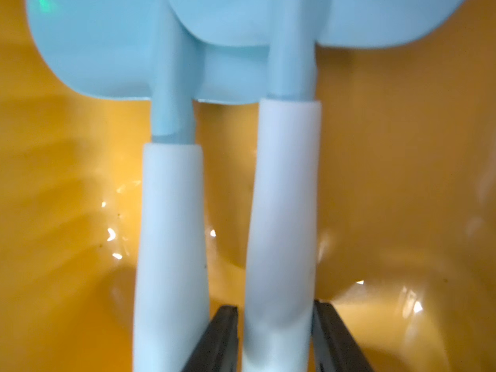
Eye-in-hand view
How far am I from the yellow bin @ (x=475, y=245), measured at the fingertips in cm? 7.1 cm
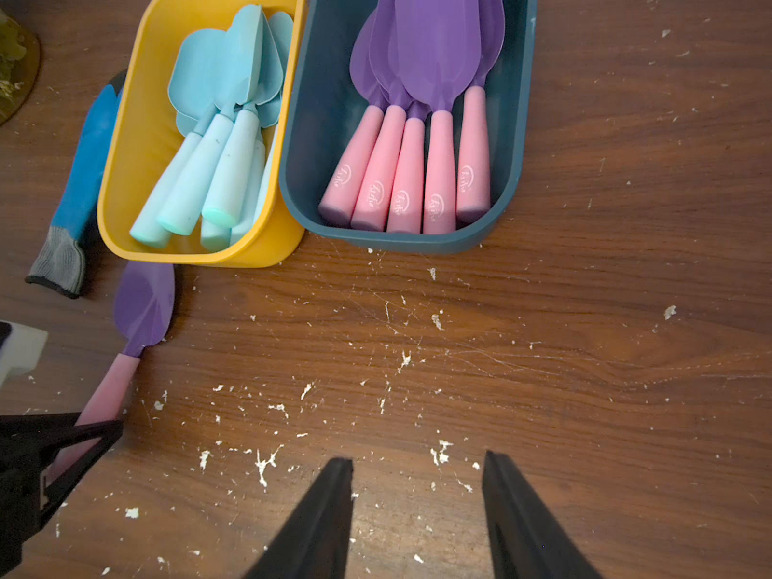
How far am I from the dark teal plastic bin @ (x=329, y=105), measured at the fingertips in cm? 27.4 cm
